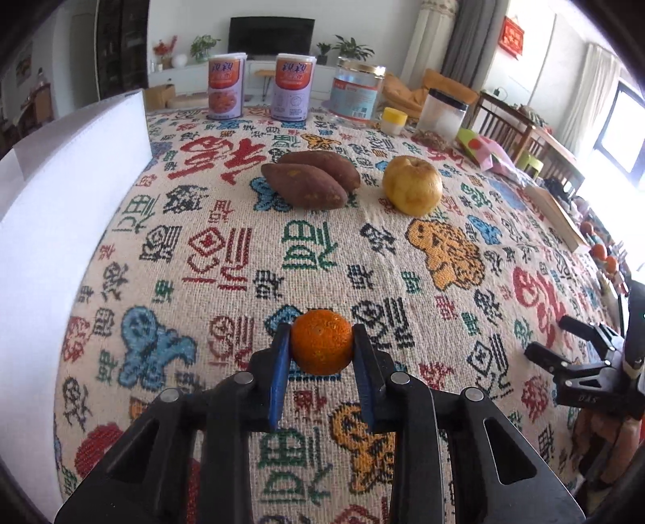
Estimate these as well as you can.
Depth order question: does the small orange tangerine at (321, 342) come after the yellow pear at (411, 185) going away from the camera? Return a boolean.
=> false
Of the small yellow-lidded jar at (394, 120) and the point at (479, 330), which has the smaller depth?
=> the point at (479, 330)
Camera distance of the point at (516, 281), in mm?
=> 218 millimetres
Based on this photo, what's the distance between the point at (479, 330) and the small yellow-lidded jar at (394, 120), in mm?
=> 381 millimetres
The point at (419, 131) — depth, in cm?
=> 41.2 centimetres
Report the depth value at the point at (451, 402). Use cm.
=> 6.4 centimetres
